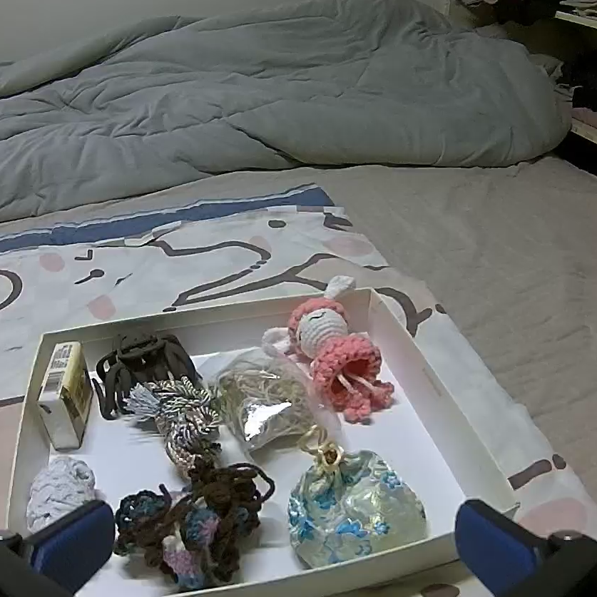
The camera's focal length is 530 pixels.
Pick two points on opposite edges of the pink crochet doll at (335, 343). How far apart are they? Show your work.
True size ≈ 11.4 cm
Edges: (302, 303), (387, 405)
Size in the image = √((387 - 302)² + (405 - 303)²) = 133 px
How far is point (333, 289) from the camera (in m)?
0.48
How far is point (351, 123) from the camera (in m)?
0.88
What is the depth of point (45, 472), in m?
0.33
